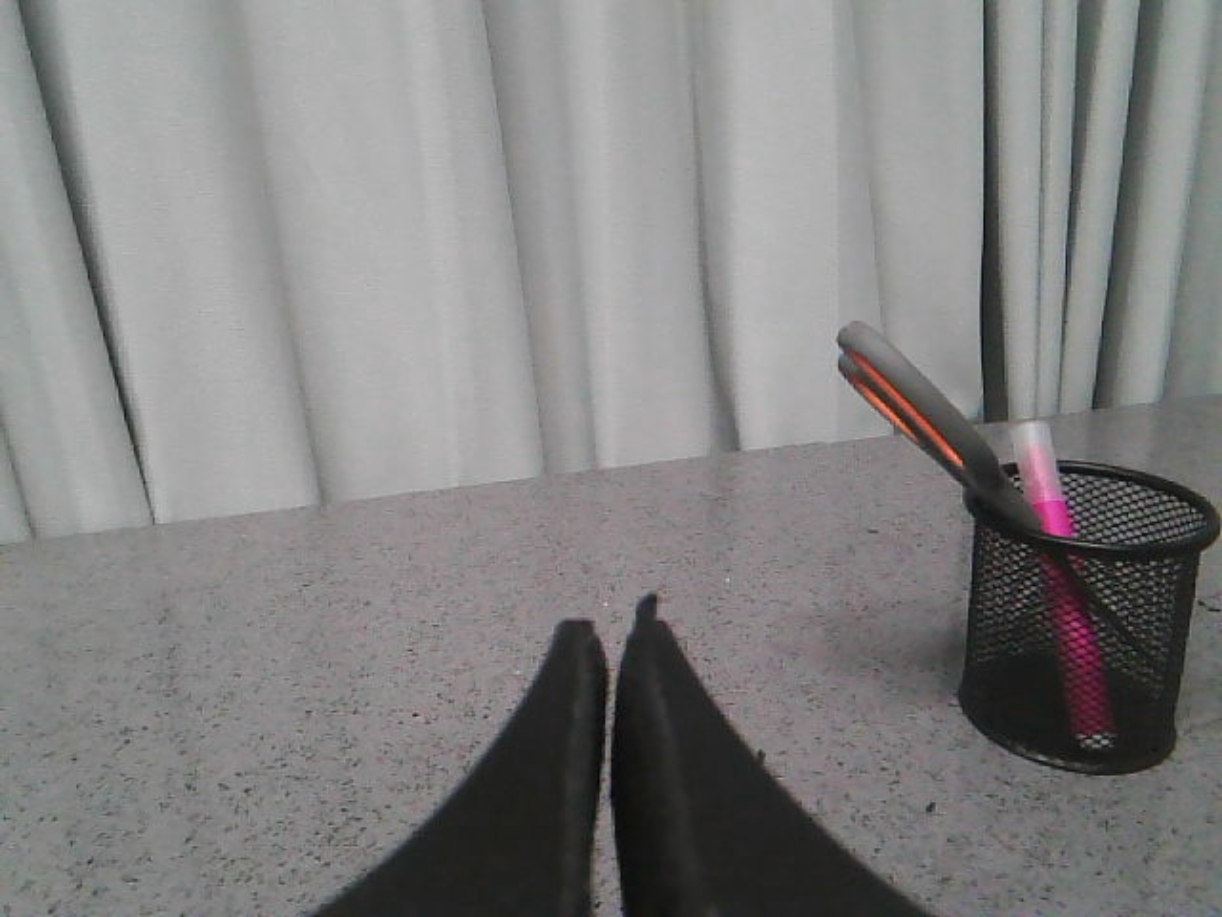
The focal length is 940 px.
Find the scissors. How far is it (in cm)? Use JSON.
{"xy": [898, 390], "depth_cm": 33.9}
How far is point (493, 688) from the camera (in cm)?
43.2
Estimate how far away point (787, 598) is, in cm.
50.1
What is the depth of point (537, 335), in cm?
68.7
